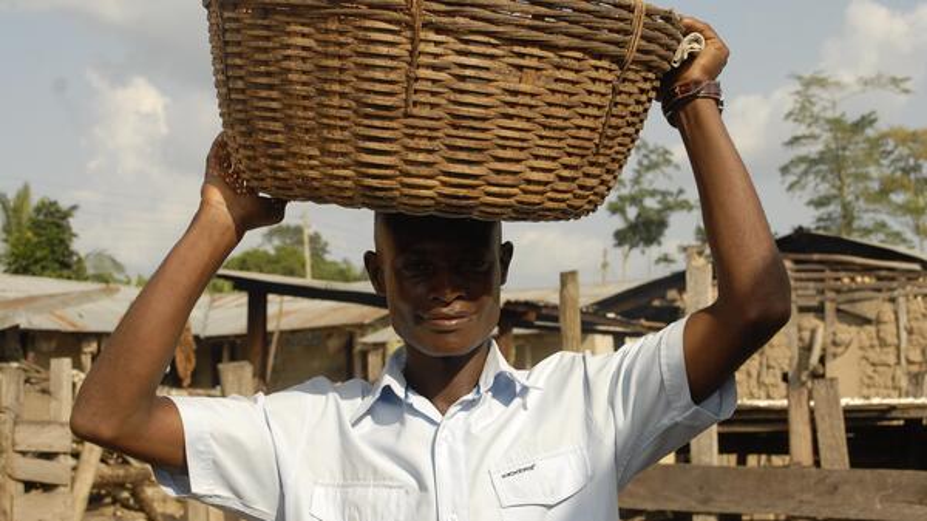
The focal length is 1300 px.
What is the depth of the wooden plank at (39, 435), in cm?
798.4
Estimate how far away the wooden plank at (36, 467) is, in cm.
792.2
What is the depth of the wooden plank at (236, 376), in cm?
525.0
